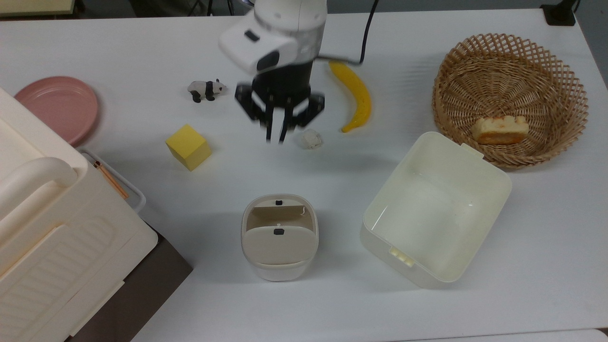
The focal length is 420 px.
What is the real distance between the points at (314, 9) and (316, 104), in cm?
16.1
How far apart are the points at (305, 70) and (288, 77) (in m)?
0.03
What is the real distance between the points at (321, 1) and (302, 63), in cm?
8.5
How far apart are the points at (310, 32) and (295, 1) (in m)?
0.04
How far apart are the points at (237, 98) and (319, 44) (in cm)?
14.6
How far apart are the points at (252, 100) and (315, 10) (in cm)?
19.2
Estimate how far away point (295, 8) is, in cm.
46.3
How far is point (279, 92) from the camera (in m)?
0.56
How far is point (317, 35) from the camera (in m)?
0.50
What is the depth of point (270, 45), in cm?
47.9
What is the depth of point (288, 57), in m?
0.50
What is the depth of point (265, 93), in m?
0.59
